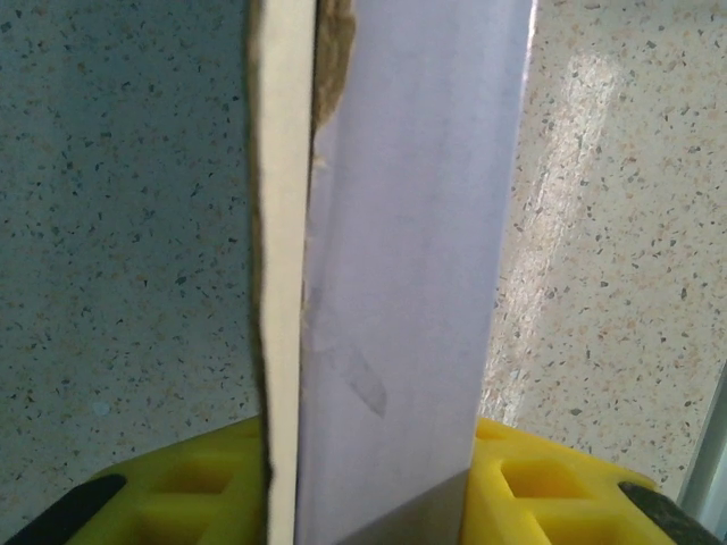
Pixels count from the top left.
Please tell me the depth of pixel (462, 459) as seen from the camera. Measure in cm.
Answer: 6.4 cm
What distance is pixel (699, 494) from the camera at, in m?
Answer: 0.216 m
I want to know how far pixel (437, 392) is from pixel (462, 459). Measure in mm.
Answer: 12 mm
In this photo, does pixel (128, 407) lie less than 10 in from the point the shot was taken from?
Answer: yes
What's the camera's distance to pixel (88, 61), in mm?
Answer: 182 mm
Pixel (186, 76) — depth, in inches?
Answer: 7.2 in
